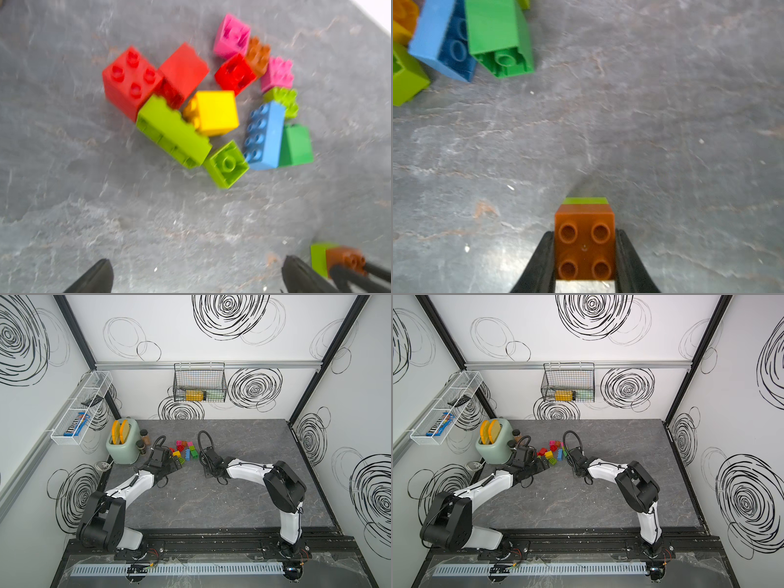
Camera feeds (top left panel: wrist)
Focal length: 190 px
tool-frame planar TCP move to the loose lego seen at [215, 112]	right 2 centimeters, up 5 centimeters
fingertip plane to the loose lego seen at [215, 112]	11 centimeters
